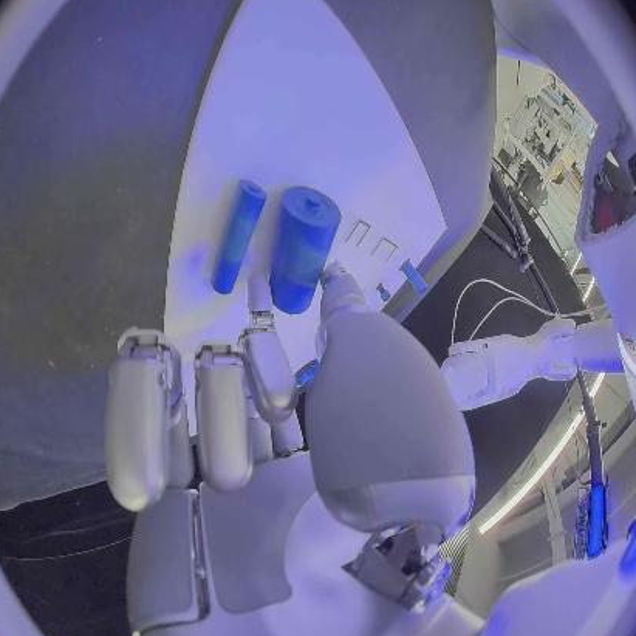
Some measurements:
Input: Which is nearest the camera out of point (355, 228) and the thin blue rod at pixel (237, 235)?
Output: thin blue rod at pixel (237, 235)
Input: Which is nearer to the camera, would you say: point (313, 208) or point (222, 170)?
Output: point (222, 170)
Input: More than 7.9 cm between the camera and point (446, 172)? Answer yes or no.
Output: yes
